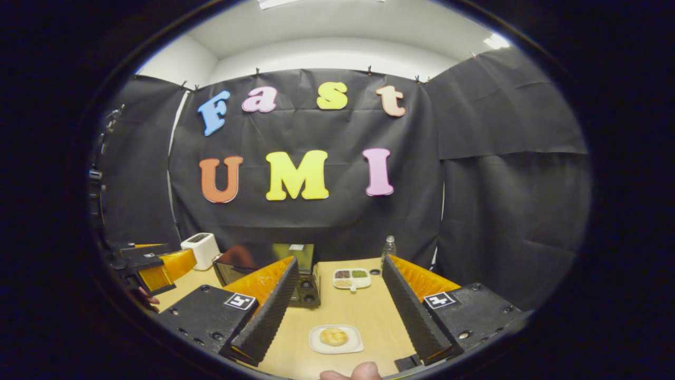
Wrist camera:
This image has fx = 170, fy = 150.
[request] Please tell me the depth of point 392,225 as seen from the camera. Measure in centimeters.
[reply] 94.3
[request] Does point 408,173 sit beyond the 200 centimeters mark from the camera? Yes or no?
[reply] No.
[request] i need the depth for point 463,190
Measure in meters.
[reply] 0.797
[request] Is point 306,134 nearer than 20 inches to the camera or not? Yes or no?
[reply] No.
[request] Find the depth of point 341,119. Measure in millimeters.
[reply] 935
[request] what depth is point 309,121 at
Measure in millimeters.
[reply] 908
